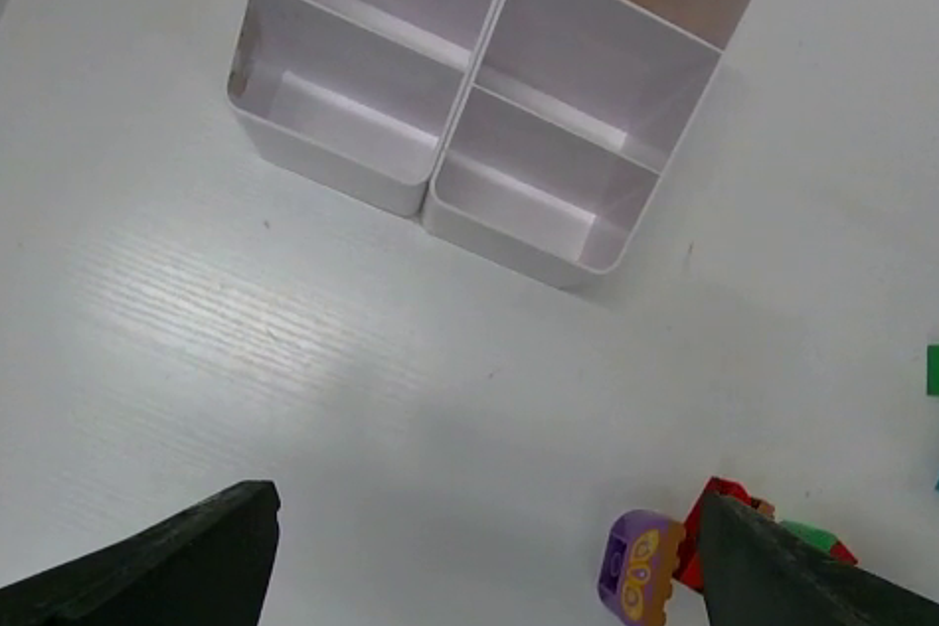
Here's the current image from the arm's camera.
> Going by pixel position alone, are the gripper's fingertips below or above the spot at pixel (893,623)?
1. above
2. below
1
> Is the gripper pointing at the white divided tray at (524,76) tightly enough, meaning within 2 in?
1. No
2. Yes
1
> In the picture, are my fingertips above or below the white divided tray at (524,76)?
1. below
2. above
1
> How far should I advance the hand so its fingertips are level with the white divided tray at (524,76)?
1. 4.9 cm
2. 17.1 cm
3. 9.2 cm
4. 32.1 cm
4
